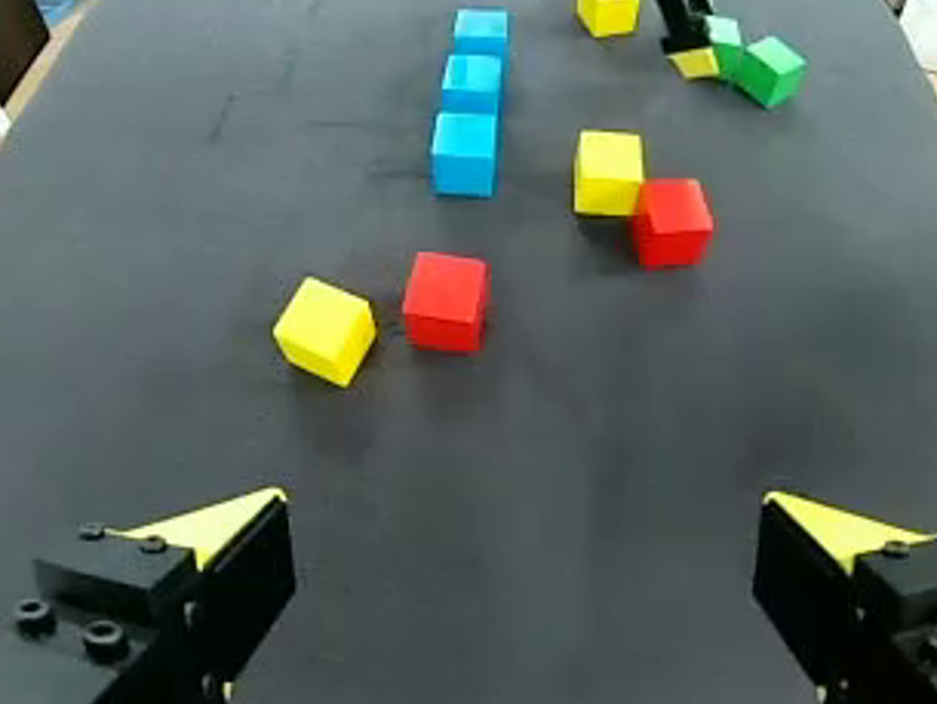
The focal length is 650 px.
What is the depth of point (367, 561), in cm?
23.3
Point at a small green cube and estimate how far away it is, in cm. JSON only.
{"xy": [775, 69], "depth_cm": 36.0}
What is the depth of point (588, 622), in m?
0.225
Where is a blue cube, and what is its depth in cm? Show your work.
Location: (468, 136)
Edges: (463, 115), (463, 195)
Span in the image = 195 − 115 = 80 px
True span ≈ 4.0 cm
Depth = focal length × true span / span in the image = 650 × 4.0 / 80 = 32.5 cm
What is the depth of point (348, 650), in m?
0.212
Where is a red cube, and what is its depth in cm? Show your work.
Location: (446, 290)
Edges: (438, 350), (452, 256)
Span in the image = √((452 − 438)² + (350 − 256)²) = 95 px
True span ≈ 4.1 cm
Depth = focal length × true span / span in the image = 650 × 4.1 / 95 = 28.1 cm
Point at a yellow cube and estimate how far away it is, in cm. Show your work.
Location: (324, 330)
Edges: (286, 310), (366, 350)
Span in the image = √((366 − 286)² + (350 − 310)²) = 89 px
True span ≈ 3.8 cm
Depth = focal length × true span / span in the image = 650 × 3.8 / 89 = 27.8 cm
